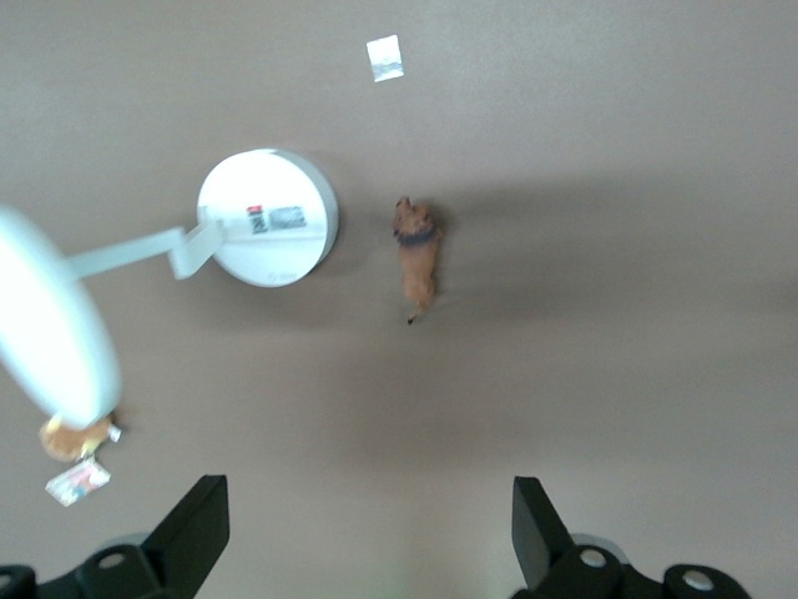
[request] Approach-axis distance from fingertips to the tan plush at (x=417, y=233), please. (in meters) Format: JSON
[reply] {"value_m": 0.210}
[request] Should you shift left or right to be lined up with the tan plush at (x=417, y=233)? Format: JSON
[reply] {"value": "right"}
